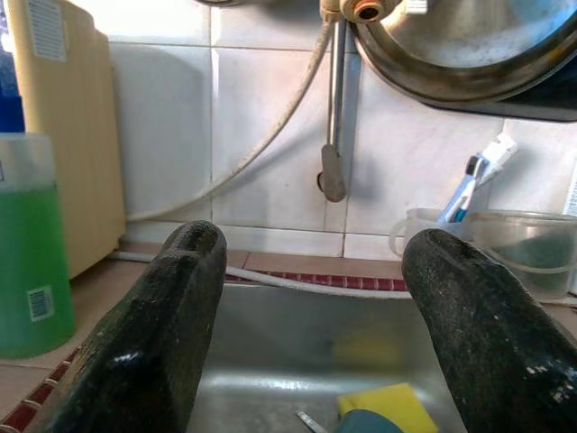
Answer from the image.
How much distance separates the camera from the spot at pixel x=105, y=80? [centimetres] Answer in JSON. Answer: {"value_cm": 43.8}
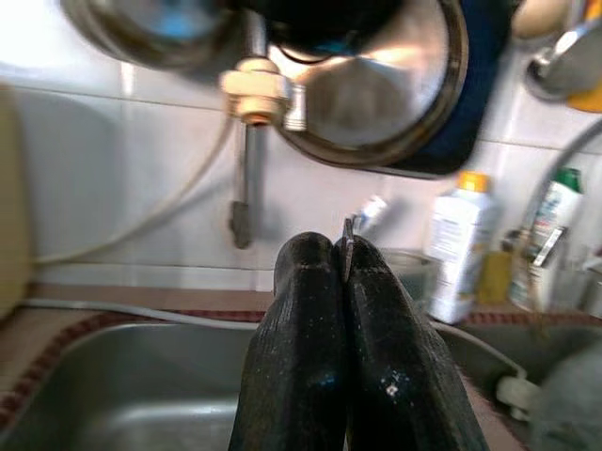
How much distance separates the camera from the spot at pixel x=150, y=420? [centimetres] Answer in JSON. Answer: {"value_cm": 53.2}
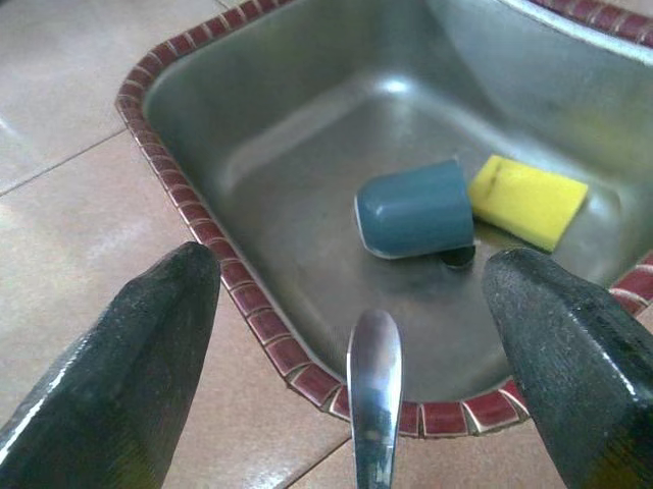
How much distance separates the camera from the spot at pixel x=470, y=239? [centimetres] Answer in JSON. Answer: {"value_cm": 33.9}
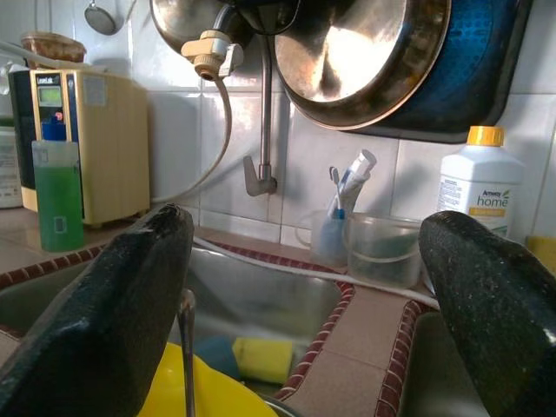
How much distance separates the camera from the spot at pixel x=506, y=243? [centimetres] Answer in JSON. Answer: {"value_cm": 7.5}
